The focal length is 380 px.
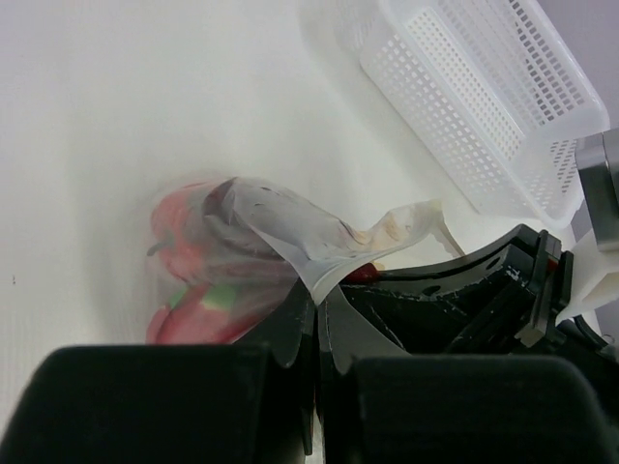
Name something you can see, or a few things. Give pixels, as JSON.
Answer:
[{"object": "bag", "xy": [281, 227]}]

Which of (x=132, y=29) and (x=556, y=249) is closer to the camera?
(x=556, y=249)

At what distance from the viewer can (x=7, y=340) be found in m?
0.274

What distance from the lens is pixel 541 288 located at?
0.501 feet

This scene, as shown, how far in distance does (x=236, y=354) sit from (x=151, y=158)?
35.2 cm

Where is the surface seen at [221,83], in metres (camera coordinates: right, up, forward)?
(-0.097, 0.156, 0.393)

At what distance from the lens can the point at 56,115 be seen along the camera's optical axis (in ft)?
1.042

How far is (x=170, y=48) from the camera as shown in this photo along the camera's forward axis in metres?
0.375

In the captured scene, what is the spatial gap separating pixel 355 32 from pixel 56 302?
1.489 ft

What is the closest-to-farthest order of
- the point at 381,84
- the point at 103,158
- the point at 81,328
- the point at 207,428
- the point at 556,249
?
the point at 207,428 → the point at 556,249 → the point at 81,328 → the point at 103,158 → the point at 381,84

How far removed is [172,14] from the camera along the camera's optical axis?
383 millimetres

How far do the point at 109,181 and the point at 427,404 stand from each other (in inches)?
13.95

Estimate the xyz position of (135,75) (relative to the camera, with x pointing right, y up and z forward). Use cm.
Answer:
(-16.9, 14.8, 35.4)

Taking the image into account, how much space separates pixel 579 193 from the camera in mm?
460

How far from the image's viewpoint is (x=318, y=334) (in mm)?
90

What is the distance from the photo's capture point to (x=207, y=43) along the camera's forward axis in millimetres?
394

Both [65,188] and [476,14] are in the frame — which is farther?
[476,14]

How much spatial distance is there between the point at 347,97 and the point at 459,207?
21.2 centimetres
